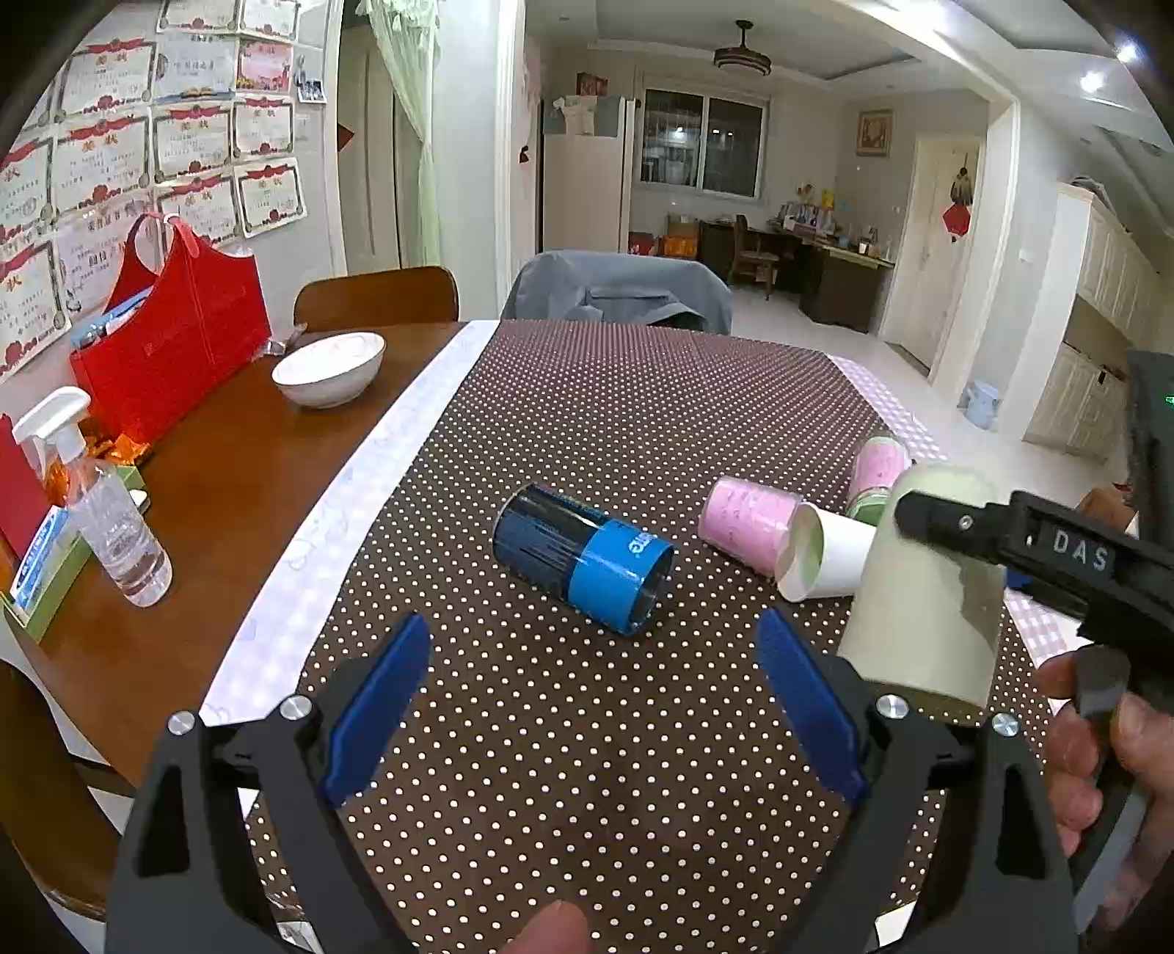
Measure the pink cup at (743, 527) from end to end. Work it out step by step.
Actual size: about 5.7 cm
Endpoints: (733, 555), (760, 484)
Size in pixels = sqrt((760 - 733)^2 + (555 - 484)^2) = 76 px
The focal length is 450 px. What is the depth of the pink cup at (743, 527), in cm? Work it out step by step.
Distance from the camera = focal length * actual size / size in pixels = 450 * 5.7 / 76 = 33.8 cm
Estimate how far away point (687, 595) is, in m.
0.319
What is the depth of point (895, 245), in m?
2.865
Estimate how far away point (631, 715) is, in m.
0.246
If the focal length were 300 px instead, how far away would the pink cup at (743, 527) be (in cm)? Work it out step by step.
Distance from the camera = focal length * actual size / size in pixels = 300 * 5.7 / 76 = 22.5 cm
